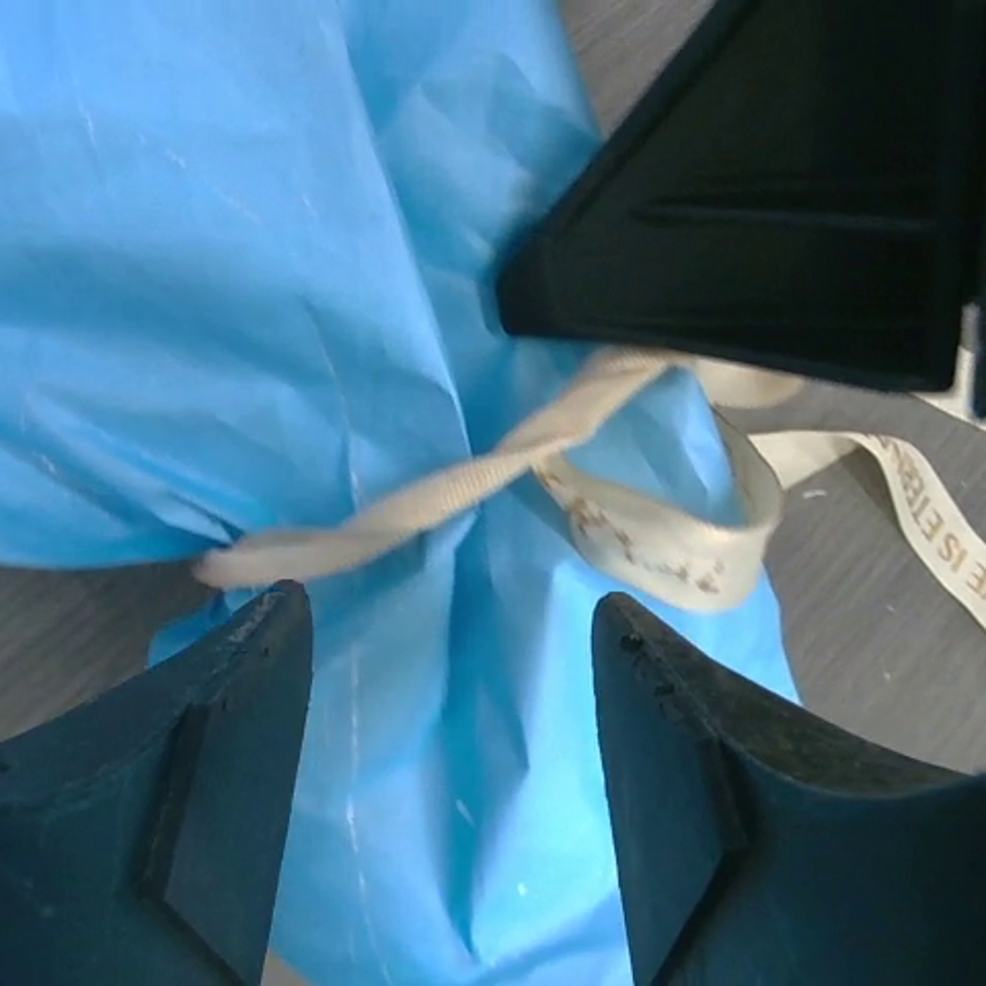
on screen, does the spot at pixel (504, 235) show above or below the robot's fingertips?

above

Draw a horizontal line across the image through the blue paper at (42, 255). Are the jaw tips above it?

no

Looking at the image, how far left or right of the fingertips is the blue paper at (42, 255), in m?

0.057 to the left

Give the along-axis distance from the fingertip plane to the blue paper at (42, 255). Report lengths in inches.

0.9

